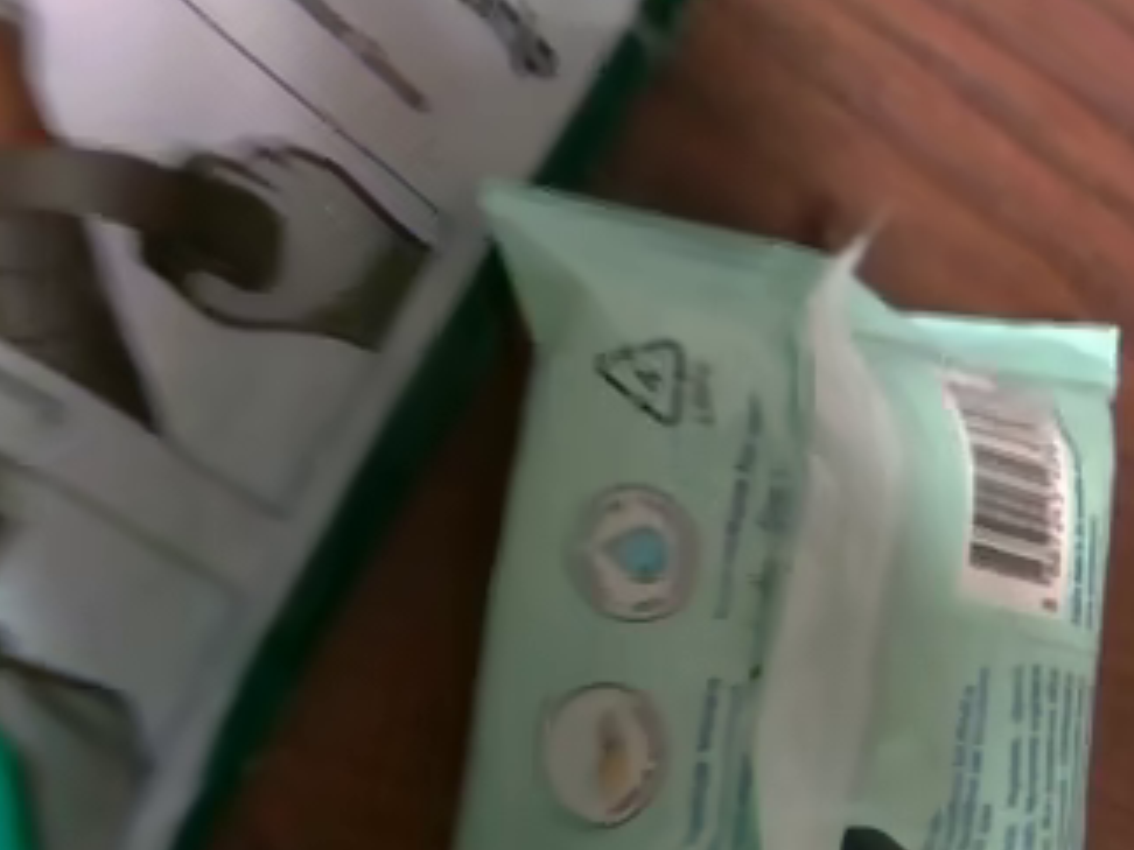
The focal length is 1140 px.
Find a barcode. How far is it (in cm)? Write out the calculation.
Position in the image: (1020, 536)
Edges: (1002, 390), (1025, 585)
Size in pixels = √((1025 − 1002)² + (585 − 390)²) = 196 px
Actual size ≈ 2.3 cm
Depth = focal length × actual size ÷ size in pixels = 1140 × 2.3 ÷ 196 = 13.4 cm
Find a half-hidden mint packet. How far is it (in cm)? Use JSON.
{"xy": [796, 617], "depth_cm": 10.7}
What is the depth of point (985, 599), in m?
0.120
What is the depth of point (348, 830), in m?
0.122
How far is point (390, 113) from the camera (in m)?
0.121
